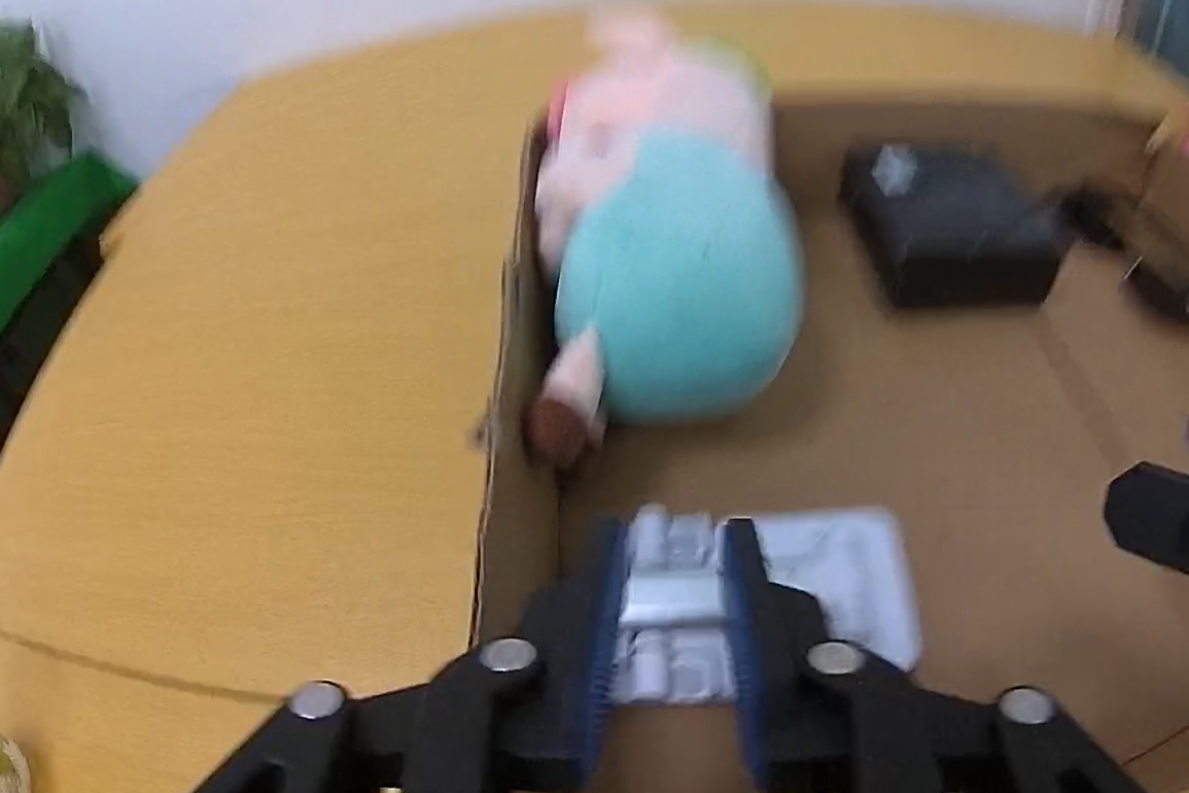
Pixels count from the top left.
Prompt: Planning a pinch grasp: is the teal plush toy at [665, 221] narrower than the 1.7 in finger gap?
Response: nope

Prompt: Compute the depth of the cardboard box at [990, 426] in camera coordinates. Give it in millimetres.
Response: 258 mm

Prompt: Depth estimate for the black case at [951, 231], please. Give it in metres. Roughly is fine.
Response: 0.28 m

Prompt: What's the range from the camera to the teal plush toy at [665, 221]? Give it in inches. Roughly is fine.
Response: 8 in

